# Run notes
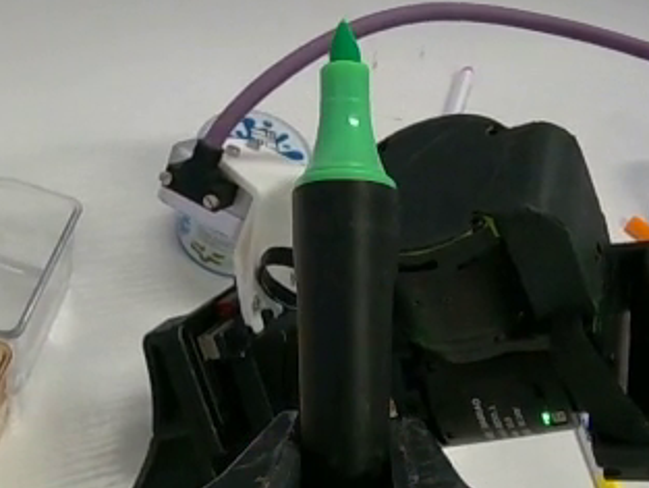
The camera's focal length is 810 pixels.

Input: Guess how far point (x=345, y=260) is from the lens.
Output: ~4.7 in.
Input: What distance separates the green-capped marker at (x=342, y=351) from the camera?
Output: ~4.7 in.
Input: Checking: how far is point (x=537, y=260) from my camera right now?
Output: ~8.8 in.
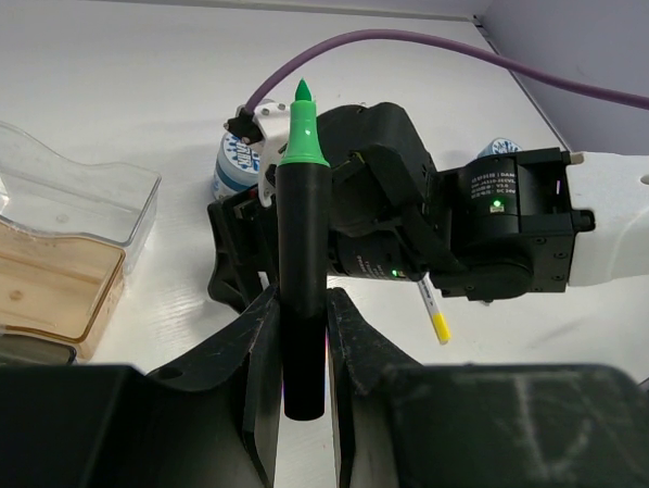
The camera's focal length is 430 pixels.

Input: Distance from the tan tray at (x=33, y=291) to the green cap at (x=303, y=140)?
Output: ~13.5 in.
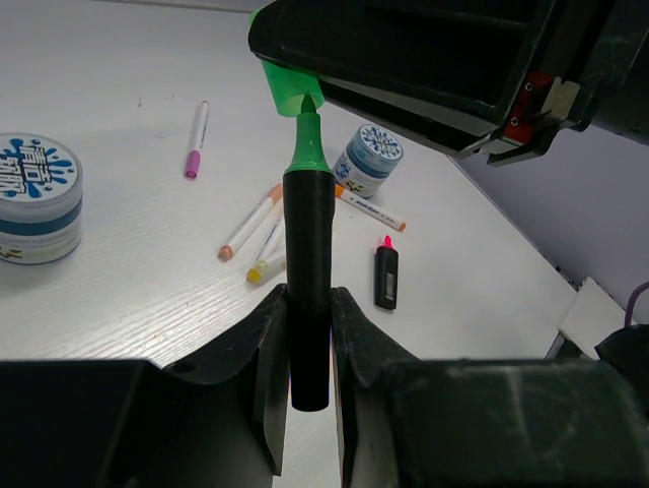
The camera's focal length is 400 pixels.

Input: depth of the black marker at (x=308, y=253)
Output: ~4.7 in.
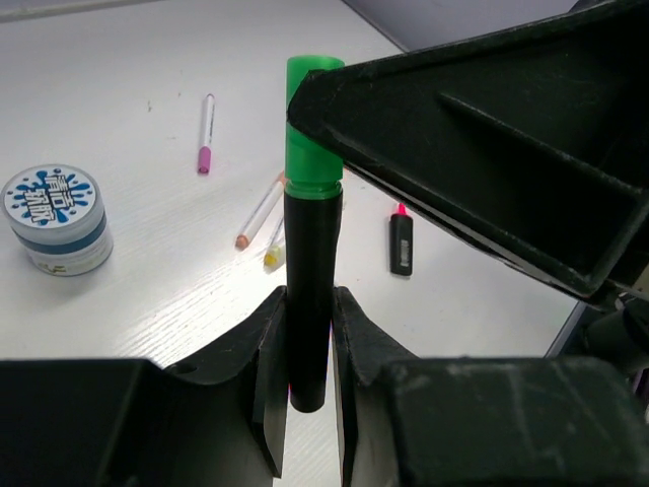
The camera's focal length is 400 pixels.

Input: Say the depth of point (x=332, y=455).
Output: ~12.5 in.
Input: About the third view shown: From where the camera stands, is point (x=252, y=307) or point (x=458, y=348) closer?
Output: Point (x=252, y=307).
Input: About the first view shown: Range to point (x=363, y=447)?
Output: ~4.7 in.
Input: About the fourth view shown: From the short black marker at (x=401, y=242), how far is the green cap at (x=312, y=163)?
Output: ~13.6 in.
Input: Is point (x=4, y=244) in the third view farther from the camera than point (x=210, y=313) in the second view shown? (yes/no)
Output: No.
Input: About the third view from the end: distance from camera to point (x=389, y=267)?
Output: ~10.6 in.
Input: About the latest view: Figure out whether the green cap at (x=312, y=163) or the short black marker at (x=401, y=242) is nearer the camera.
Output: The green cap.
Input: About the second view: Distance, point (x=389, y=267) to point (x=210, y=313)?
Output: ~8.1 in.
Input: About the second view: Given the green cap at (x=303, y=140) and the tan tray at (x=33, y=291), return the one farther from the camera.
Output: The tan tray.
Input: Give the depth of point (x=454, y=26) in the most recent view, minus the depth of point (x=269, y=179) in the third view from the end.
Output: 15.0 in.
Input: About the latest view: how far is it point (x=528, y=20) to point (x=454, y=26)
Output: ~4.8 in.
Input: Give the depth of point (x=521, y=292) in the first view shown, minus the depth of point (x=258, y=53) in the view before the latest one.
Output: 4.4 in.
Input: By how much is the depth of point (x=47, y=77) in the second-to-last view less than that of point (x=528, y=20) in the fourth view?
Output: 7.9 in.
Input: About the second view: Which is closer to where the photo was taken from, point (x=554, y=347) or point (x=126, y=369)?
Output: Point (x=126, y=369).
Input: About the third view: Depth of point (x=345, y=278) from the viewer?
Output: ~16.5 in.
